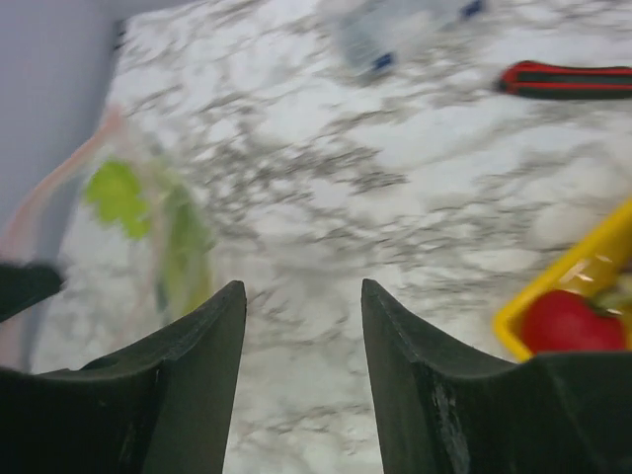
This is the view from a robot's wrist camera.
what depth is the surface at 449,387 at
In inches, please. 2.0 inches
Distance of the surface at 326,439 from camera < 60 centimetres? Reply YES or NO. YES
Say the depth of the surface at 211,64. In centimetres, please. 62.6 centimetres
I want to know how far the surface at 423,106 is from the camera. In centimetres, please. 48.3 centimetres
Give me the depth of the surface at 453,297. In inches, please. 16.4 inches
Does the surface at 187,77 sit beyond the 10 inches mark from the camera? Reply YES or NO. YES
